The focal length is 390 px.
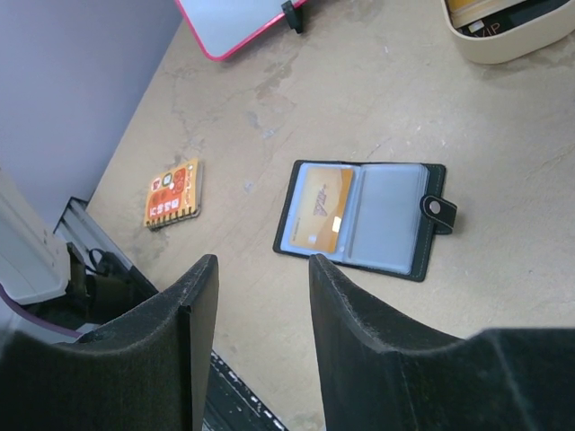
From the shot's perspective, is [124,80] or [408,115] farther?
[124,80]

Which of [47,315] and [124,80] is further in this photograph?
[124,80]

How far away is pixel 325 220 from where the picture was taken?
388 mm

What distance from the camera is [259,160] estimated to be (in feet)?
1.555

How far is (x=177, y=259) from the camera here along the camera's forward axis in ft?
1.665

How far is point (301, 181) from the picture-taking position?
416mm

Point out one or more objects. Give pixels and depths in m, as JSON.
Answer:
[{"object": "tan tray", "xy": [512, 42], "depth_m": 0.325}, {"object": "orange-gold card", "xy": [316, 208], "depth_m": 0.397}, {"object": "small orange board", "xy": [173, 194], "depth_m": 0.530}]

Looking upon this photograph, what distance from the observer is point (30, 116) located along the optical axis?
1.995 feet

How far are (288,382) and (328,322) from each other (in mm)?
299

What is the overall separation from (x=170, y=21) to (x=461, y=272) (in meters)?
0.655

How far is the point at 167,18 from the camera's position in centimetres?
69.4

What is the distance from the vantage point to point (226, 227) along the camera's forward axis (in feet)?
1.553

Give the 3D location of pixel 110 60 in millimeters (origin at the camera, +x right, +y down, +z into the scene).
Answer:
(-306, -267, 657)

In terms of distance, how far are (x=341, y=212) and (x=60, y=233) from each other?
1.863 feet

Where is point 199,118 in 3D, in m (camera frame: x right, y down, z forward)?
(-0.129, -0.141, 0.565)

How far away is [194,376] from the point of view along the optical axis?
9.7 centimetres

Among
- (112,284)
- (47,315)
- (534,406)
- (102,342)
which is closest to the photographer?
(534,406)

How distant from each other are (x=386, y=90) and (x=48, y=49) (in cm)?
52.6
